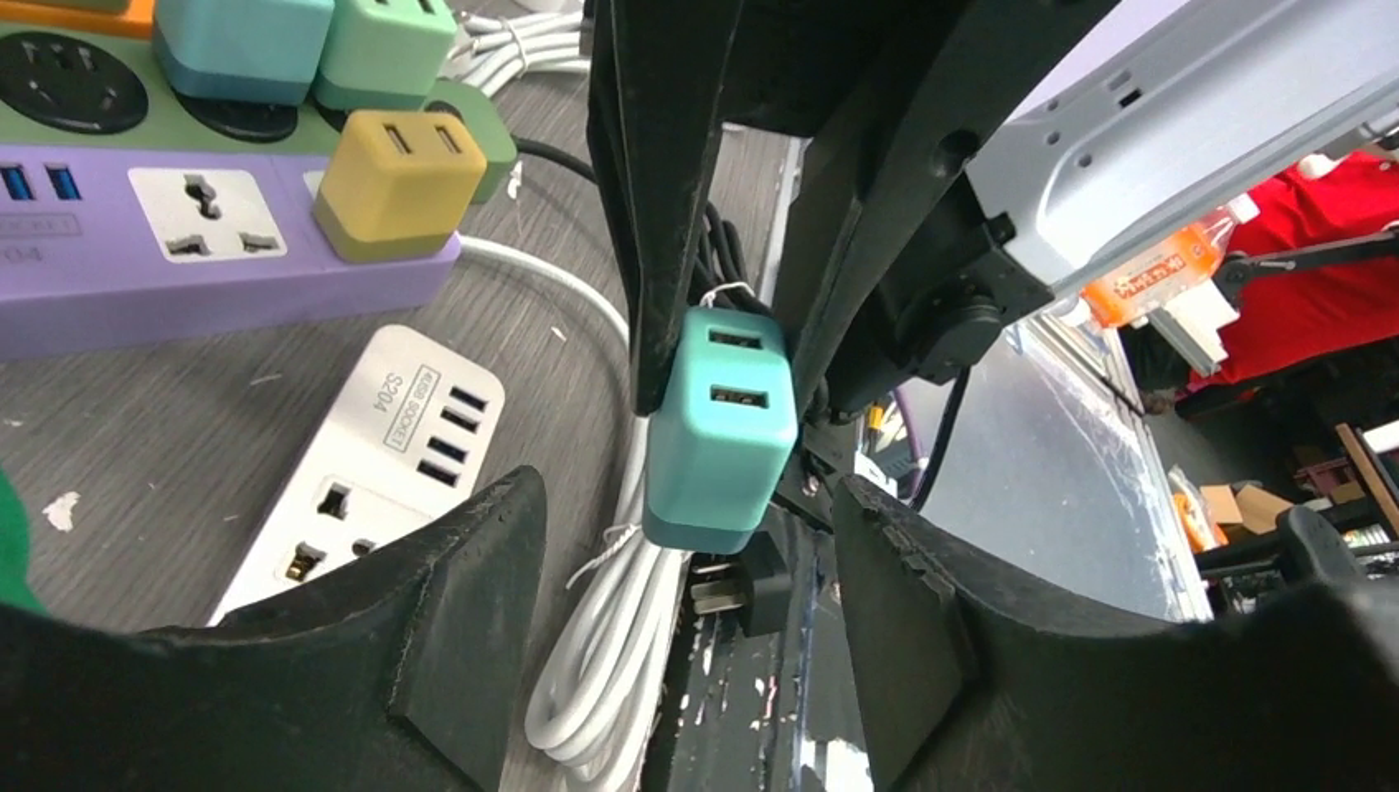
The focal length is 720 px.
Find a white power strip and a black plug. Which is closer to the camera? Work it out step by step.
White power strip: at (386, 474), depth ≈ 21.1 cm
Black plug: at (741, 584), depth ≈ 29.3 cm
Compare the depths: 21.1 < 29.3
Closer to the camera: white power strip
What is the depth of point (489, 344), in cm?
29.8
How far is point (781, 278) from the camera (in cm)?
18.2
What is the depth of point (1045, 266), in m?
0.312
